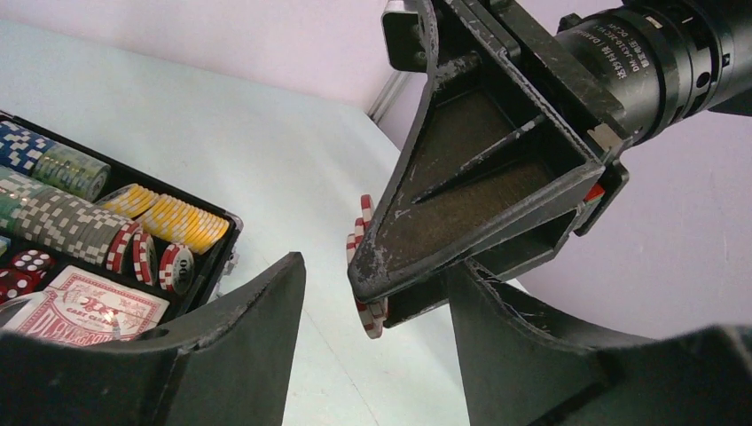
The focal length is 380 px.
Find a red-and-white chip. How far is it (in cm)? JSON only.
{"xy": [176, 265], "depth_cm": 27.2}
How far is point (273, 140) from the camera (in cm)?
55.3
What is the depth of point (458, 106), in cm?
13.8
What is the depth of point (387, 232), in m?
0.123
